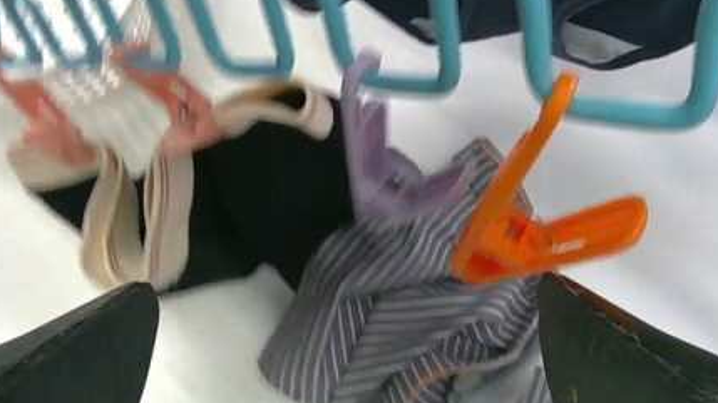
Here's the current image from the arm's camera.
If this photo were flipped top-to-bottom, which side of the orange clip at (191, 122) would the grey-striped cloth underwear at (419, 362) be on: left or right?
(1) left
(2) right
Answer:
2
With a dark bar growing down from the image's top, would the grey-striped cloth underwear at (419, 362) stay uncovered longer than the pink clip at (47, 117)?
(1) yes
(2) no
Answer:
1
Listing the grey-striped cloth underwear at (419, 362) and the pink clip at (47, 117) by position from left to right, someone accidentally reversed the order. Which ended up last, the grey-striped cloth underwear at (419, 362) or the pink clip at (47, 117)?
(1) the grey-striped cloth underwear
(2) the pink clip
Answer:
2
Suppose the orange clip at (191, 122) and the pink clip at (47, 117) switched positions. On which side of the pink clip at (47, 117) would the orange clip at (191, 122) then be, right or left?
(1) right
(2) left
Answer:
2
